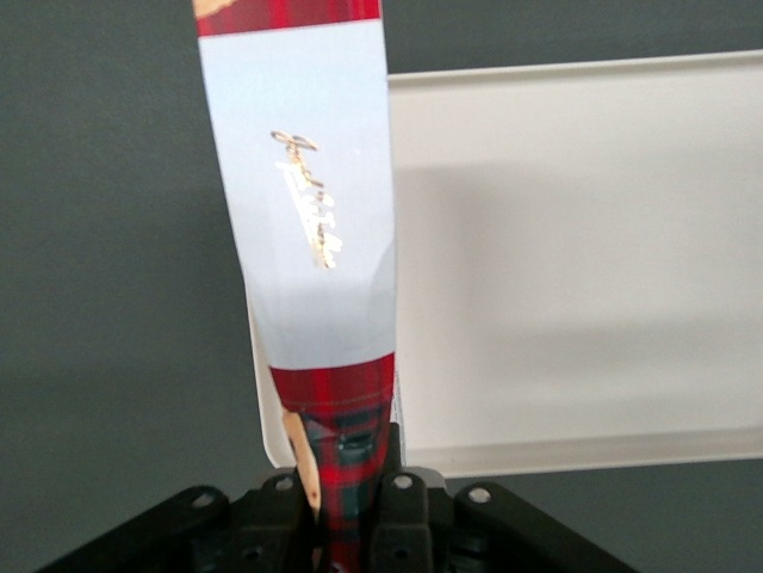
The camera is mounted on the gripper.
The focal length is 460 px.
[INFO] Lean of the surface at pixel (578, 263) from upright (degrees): 89
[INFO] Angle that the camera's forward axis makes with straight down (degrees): 9
